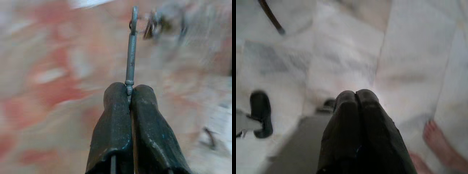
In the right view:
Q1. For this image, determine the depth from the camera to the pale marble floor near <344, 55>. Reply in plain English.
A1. Somewhere near 0.608 meters.

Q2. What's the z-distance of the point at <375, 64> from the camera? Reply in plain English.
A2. Close to 0.623 meters.

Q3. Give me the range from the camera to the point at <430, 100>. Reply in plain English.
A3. 0.659 meters or so.

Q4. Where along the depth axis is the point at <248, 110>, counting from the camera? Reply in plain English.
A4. Roughly 0.593 meters.

